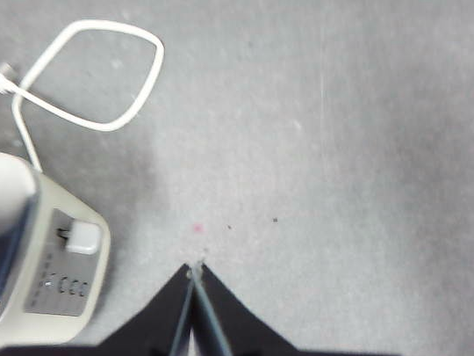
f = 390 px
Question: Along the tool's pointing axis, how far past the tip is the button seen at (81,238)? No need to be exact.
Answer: 17 cm along the approach axis.

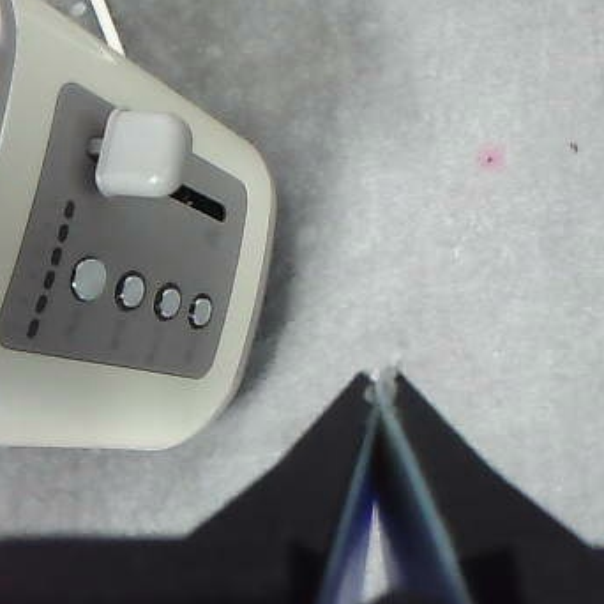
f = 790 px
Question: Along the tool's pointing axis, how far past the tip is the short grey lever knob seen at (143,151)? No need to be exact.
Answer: 11 cm along the approach axis.

